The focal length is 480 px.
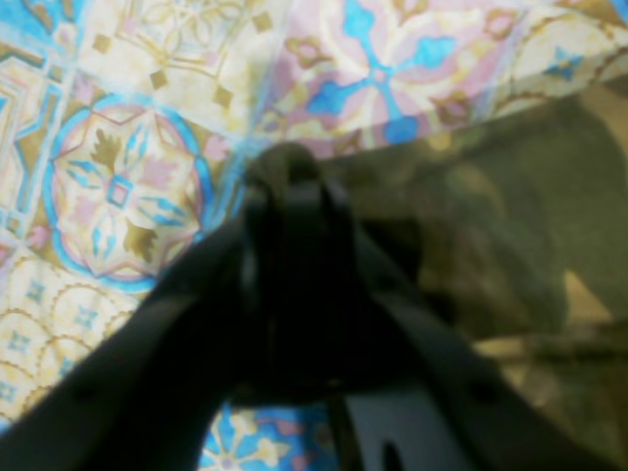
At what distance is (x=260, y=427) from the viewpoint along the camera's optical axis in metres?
0.206

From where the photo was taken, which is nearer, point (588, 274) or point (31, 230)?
point (588, 274)

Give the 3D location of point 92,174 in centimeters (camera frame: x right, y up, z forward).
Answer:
(-10.4, 2.9, 21.8)

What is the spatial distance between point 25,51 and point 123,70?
0.055 m

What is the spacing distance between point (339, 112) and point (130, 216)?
4.14 inches

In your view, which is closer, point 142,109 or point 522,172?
point 522,172

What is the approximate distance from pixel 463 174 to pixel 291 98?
7.6cm

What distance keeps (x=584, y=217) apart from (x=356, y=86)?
0.307ft

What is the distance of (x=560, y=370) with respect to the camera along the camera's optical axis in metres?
0.160

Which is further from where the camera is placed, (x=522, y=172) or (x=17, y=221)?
(x=17, y=221)

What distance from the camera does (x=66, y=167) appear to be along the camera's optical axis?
220 mm

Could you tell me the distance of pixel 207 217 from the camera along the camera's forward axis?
206 mm

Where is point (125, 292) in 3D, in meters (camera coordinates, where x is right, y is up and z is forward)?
(-0.088, -0.027, 0.217)

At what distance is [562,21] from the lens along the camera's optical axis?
0.168 metres

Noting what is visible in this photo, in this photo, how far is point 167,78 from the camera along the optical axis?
20.7cm

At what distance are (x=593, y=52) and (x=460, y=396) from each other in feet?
0.497

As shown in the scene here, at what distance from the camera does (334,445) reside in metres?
0.199

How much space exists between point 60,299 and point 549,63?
0.759ft

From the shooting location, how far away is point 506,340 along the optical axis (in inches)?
6.48

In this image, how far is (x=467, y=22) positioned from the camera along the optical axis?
0.176 meters

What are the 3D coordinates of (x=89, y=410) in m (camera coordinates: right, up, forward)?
(-0.030, -0.023, 0.061)
